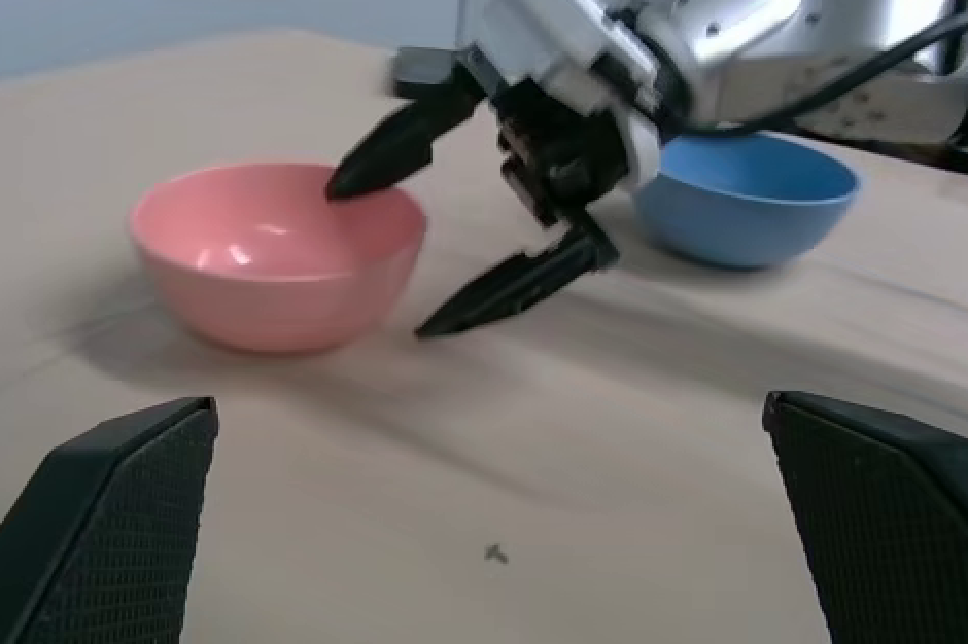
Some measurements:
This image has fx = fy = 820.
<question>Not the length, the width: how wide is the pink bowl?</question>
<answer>approximately 0.113 metres</answer>
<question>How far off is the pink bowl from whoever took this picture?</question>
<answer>approximately 0.403 metres</answer>
